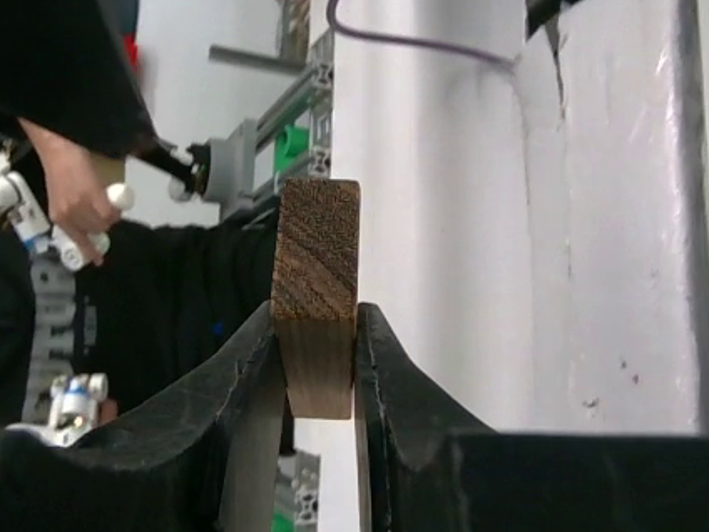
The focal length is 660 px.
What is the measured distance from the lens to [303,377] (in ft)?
0.37

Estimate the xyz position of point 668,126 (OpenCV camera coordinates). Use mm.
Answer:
(174, -78, 362)

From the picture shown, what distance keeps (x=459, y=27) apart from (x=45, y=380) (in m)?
0.75

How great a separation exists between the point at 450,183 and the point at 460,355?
152mm

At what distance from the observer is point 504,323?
19.91 inches

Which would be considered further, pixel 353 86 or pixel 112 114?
pixel 353 86

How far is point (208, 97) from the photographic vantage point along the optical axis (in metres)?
2.09

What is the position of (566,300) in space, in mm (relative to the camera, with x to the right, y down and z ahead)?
(138, 22, 433)

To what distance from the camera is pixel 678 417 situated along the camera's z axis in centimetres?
34.5

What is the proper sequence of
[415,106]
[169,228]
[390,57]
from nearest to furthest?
[415,106]
[390,57]
[169,228]

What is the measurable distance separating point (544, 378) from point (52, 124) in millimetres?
373

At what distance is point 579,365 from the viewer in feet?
1.35

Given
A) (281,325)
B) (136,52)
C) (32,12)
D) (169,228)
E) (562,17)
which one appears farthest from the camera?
(136,52)

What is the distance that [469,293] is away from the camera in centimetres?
55.1

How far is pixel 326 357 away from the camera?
0.11m

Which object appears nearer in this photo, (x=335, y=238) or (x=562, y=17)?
(x=335, y=238)

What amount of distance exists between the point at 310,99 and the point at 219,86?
1337mm

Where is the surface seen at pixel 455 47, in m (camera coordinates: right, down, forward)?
(0.087, -0.189, 0.562)

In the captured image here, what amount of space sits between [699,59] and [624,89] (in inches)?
1.86

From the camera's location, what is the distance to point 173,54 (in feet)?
6.78

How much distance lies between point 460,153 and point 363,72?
0.25 metres

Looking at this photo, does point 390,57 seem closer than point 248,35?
Yes

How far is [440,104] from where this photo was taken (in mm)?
610
